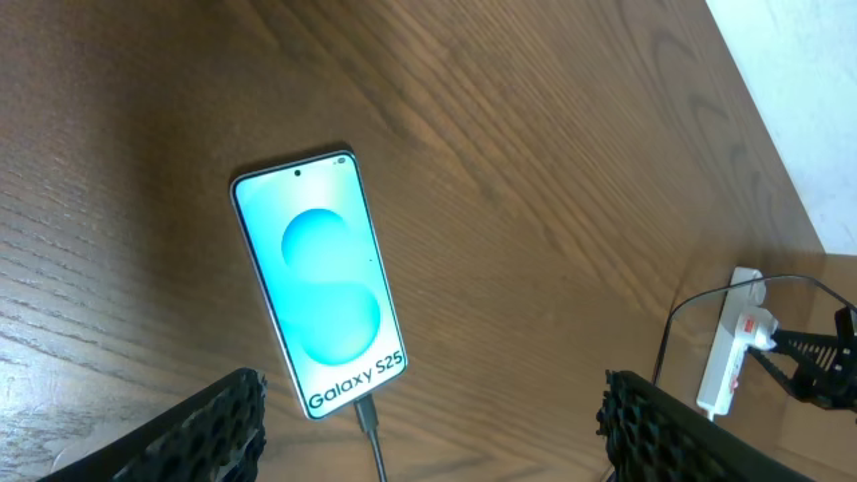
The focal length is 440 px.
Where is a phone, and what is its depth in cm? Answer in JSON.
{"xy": [299, 200], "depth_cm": 23.0}
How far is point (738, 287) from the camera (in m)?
0.595
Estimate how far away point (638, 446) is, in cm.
8.1
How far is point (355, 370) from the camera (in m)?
0.261
